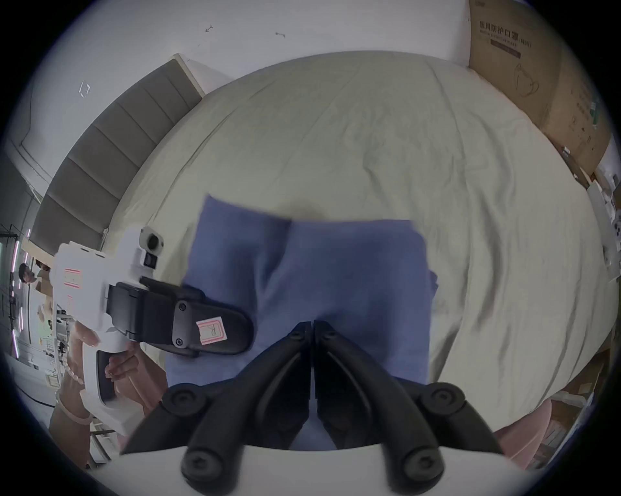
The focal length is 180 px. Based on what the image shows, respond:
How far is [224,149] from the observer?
283 mm

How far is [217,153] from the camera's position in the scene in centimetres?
28.3

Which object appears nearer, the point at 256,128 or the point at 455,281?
the point at 455,281

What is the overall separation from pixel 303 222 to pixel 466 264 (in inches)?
6.17

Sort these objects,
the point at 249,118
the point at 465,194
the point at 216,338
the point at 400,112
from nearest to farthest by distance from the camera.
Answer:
the point at 216,338 → the point at 465,194 → the point at 400,112 → the point at 249,118

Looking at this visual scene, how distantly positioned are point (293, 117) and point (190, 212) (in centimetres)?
23.4

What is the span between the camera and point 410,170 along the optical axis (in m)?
0.172

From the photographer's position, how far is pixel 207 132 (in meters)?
0.356

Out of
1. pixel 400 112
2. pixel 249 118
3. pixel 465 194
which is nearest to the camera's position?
pixel 465 194

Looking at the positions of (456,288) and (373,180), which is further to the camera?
(373,180)

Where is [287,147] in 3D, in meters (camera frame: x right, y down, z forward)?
(-0.033, -0.143, 0.233)

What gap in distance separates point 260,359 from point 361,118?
308 millimetres

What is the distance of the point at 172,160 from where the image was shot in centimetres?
35.4

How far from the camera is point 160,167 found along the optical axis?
374 millimetres

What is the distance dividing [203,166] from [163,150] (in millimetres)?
417

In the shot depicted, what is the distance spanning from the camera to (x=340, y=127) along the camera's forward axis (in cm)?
22.6

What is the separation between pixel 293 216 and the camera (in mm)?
183

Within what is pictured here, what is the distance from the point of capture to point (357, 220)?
6.47 inches

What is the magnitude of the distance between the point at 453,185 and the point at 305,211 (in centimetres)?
16.7

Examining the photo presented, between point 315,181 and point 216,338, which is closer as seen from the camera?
point 216,338

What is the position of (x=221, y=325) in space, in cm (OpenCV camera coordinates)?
(-6.9, 6.0, 12.4)

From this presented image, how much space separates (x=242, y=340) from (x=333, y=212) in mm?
140

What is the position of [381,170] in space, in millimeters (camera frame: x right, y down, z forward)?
(77, -85, 180)
